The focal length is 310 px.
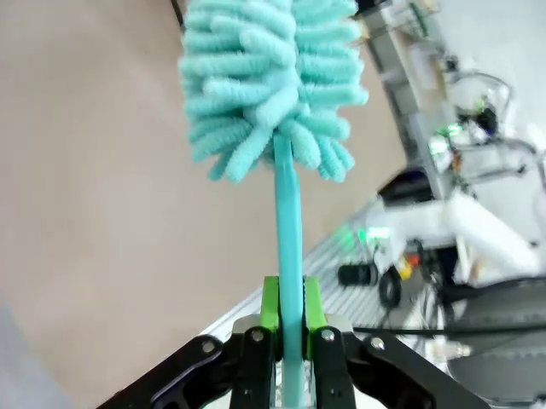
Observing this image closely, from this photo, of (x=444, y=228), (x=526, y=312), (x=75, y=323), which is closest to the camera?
(x=75, y=323)

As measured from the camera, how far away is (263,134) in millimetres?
117

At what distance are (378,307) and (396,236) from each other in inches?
11.06

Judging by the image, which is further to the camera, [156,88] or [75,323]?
[156,88]

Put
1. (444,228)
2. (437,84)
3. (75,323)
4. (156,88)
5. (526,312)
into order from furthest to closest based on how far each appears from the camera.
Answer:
1. (526,312)
2. (437,84)
3. (444,228)
4. (156,88)
5. (75,323)

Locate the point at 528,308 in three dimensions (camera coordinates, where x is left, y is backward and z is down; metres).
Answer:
(-2.849, -2.485, 1.105)

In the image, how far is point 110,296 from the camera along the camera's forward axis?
353mm

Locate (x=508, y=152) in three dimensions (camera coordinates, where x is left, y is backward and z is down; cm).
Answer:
(-80.8, -83.9, -19.8)

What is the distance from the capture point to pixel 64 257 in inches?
12.56

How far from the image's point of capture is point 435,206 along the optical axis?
35.11 inches

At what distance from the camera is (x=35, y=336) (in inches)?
10.69

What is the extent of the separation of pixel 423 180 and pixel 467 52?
1.724m

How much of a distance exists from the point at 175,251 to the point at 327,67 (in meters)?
0.372

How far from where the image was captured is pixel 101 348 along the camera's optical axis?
0.331 m

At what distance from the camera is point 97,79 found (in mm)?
367

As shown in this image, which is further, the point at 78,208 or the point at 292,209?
the point at 78,208

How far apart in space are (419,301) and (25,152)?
127.8 cm

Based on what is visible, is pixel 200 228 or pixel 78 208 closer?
pixel 78 208

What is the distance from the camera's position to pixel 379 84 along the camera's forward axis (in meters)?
1.031

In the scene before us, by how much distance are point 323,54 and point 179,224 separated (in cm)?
37.0

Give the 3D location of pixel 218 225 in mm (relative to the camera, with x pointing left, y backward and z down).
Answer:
(88, -488, 26)

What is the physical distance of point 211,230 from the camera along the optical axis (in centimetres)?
47.7

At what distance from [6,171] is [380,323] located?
3.825 ft
